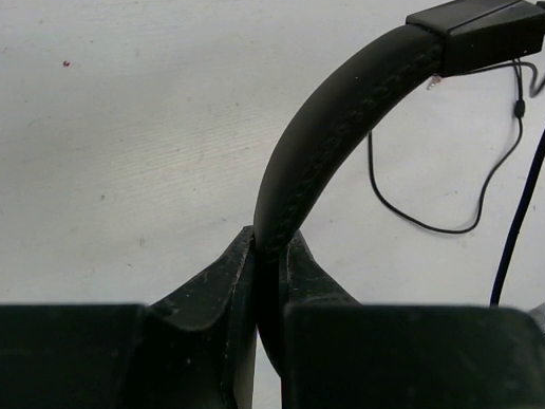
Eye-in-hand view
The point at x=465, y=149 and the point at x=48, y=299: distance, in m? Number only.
0.413
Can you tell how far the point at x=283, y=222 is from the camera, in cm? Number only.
10.8
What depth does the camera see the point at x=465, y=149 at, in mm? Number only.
438
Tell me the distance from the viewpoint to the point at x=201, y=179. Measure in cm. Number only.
34.4
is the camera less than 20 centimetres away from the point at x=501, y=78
nope
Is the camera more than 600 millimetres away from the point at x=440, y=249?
nope
